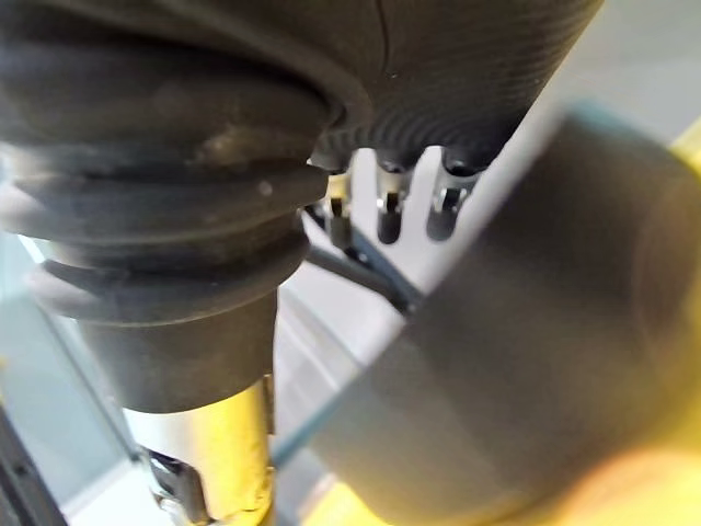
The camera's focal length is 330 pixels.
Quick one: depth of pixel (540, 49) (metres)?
0.055
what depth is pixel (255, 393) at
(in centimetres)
8.4
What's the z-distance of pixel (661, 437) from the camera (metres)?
0.112
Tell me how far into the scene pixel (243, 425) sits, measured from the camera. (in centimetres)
8.6
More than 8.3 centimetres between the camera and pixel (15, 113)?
No.
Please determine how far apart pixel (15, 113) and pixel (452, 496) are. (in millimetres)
170
